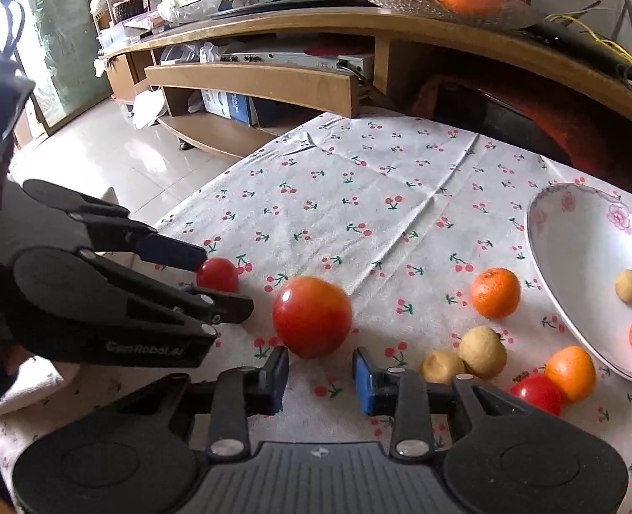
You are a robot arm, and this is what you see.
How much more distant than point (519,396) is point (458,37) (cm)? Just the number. 11.3
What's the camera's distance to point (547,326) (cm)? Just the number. 16.2
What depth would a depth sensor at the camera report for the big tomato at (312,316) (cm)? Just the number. 14.8
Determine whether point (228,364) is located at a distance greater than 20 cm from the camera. no
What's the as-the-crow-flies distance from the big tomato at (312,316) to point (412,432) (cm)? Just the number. 9.2
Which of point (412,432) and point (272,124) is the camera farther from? point (272,124)
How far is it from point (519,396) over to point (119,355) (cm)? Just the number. 17.9
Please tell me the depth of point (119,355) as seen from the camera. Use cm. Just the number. 9.2
